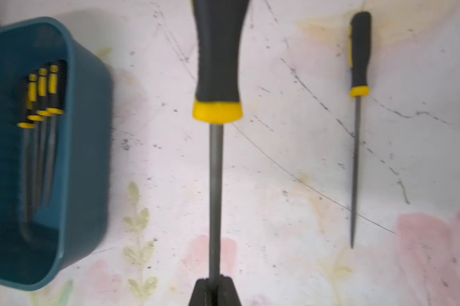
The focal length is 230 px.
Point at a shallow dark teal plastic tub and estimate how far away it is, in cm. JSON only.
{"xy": [15, 255], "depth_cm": 26.7}
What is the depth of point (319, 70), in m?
0.205
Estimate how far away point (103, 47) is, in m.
0.284
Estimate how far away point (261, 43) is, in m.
0.223
